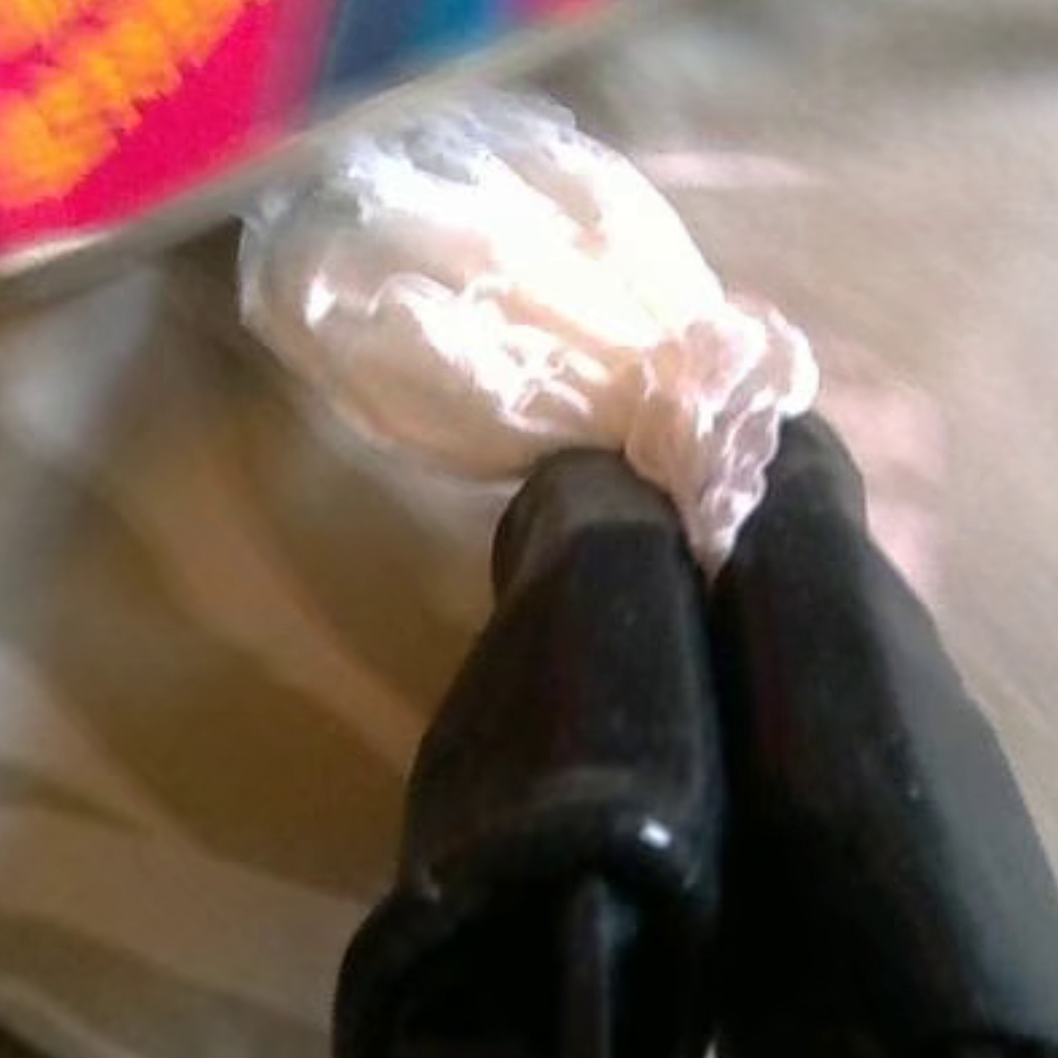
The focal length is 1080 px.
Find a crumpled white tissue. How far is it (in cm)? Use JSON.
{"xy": [490, 310], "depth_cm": 9.4}
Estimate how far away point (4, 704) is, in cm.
10.4
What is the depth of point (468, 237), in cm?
9.7
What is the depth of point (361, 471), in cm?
10.0
